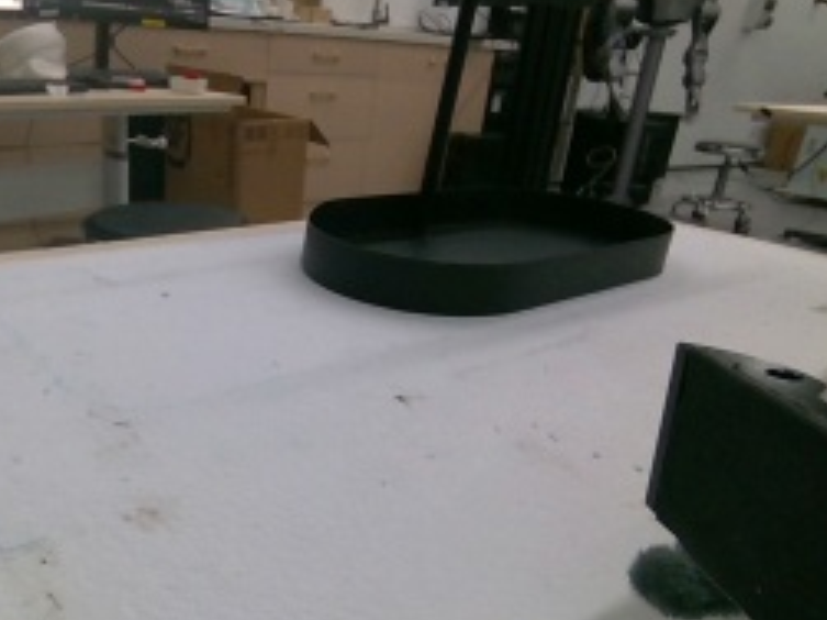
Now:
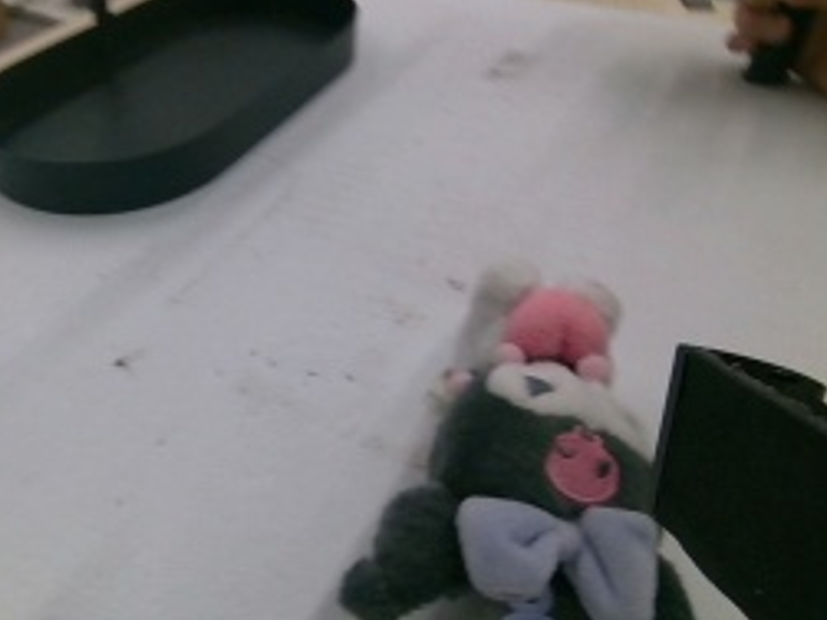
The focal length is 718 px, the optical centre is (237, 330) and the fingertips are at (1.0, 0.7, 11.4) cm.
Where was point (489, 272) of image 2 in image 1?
out of view
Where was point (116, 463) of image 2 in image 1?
[385, 458]
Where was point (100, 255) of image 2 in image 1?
[392, 332]
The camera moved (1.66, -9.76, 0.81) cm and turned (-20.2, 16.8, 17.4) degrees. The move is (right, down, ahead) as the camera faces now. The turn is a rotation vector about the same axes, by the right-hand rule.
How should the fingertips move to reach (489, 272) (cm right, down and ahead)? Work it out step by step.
In image 1: out of view, so can't triangulate
Estimated depth ≈ 23.5 cm
Right of the camera = (x - centre x) × depth / focal length = (489 - 237) × 23.5 / 718 = 8.2 cm
Down from the camera = (y - centre y) × depth / focal length = (272 - 330) × 23.5 / 718 = -1.9 cm
Offset = (right, down, depth) - fingertips = (8.2, -1.9, 23.5) - (1.0, 0.7, 11.4) = (7.2, -2.6, 12.1) cm
Between the fingers? no
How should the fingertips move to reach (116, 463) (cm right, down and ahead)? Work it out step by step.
In image 1: (385, 458)
Lens distortion: small
Corrected for the turn = (385, 458) rotated by (20.2, -16.8, -17.4) degrees = (166, 187)
Parallax in y = 187 - 463 = -276 px
Pixels from centre = 187 - 330 = -143 px
Depth = (focal length × move down - pixels from centre × move ahead) / parallax = (718 × (-9.76) - (-143) × 0.81) / (-276) = (-7007.68 - (-115.83)) / (-276) = -6891.85 / (-276) = 25.0 cm
Right of the camera = (x - centre x) × depth / focal length = (116 - 237) × 25.0 / 718 = -4.2 cm
Down from the camera = (y - centre y) × depth / focal length = (463 - 330) × 25.0 / 718 = 4.6 cm
Offset = (right, down, depth) - fingertips = (-4.2, 4.6, 25.0) - (1.0, 0.7, 11.4) = (-5.2, 3.9, 13.6) cm
Between the fingers? no
